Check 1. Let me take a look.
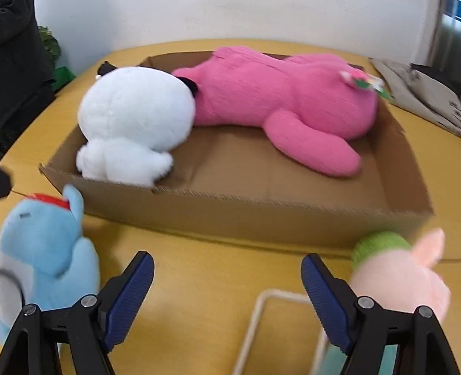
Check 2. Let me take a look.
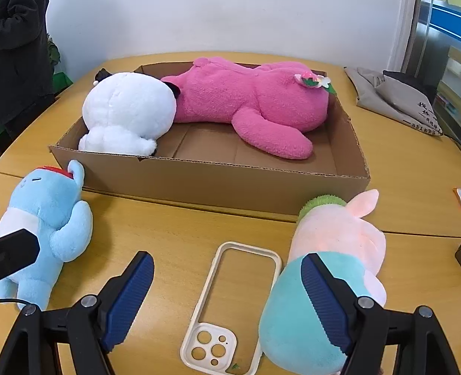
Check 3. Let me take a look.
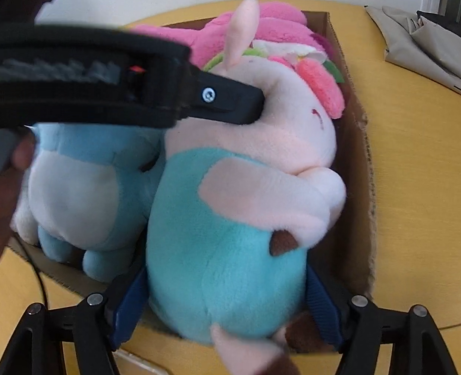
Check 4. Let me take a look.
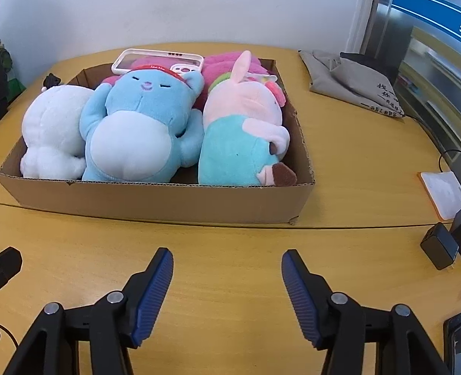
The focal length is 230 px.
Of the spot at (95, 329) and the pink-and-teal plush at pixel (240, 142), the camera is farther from the pink-and-teal plush at pixel (240, 142).
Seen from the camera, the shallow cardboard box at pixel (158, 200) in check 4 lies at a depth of 24.4 cm.
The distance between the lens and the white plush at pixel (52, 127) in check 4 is 24.0 cm.
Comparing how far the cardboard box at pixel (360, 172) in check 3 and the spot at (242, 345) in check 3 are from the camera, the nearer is the spot at (242, 345) in check 3.
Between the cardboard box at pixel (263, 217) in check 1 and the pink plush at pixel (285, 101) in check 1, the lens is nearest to the cardboard box.
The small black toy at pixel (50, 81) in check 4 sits 51.4 cm from the camera.
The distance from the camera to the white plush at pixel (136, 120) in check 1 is 23.3 cm.
